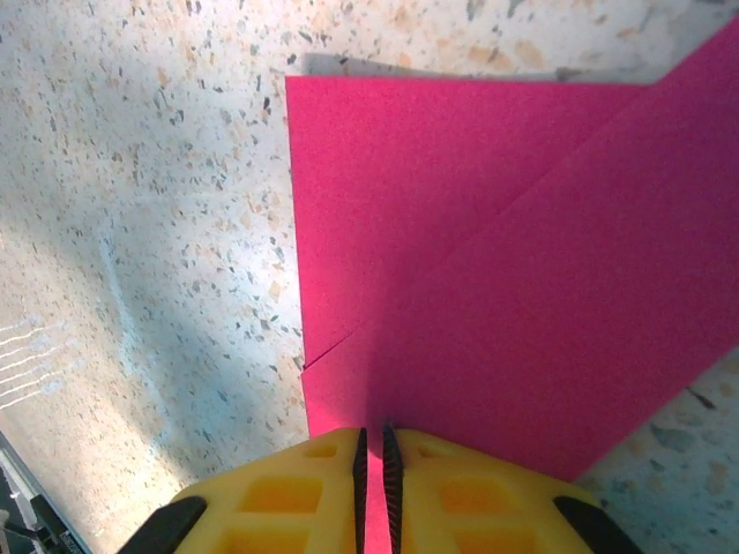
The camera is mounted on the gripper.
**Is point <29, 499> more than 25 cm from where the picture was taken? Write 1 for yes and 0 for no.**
1

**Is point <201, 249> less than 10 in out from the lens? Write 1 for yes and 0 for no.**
1

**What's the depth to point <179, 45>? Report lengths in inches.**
3.8 in

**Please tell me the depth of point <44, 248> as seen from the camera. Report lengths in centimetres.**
20.3 cm

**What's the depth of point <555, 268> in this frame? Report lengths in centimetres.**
6.1 cm

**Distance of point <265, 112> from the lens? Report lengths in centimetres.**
8.7 cm

